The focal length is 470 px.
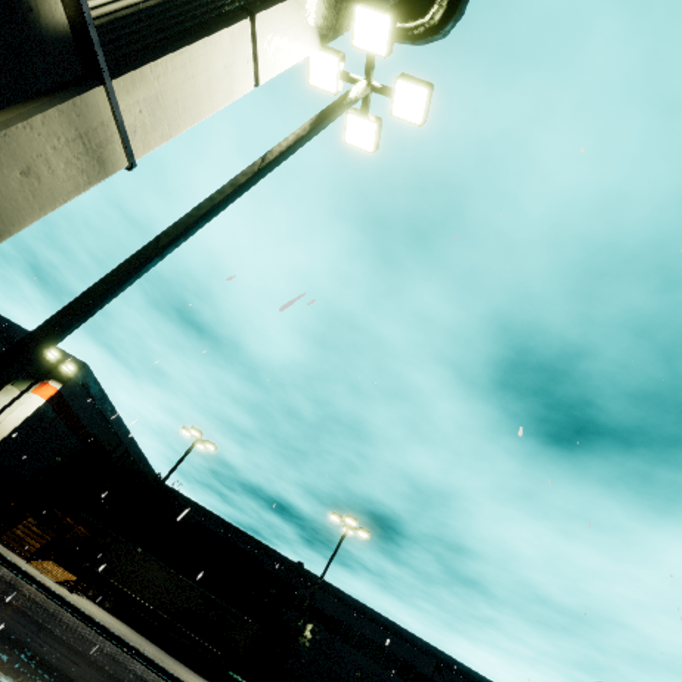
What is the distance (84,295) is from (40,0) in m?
2.63

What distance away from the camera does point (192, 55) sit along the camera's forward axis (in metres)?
5.83

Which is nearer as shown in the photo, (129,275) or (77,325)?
(77,325)

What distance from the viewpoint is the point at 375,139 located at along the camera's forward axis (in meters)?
9.29

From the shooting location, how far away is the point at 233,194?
21.1ft

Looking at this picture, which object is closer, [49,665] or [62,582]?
[49,665]

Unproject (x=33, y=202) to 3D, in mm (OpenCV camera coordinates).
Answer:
(-3026, -1367, 4902)

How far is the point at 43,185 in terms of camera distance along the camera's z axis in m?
4.91

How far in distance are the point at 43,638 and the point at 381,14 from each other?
609 inches

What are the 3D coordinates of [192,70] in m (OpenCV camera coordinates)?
(-1.78, -3.30, 5.92)

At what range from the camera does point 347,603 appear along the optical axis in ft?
150

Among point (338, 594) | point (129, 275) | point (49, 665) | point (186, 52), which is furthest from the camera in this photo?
point (338, 594)

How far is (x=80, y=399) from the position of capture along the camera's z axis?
117ft

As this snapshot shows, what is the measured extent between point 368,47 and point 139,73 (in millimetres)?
4476

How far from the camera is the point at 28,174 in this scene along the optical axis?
474 cm

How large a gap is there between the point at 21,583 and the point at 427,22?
23510 millimetres

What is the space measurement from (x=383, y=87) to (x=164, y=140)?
443 centimetres

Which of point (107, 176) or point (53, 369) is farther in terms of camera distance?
point (53, 369)

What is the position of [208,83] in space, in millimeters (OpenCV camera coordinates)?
(-1674, -3319, 6250)

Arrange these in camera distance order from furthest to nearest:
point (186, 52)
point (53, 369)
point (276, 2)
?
point (53, 369)
point (276, 2)
point (186, 52)

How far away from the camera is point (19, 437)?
106ft

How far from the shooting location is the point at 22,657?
9170mm

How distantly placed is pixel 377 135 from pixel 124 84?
5.21 meters
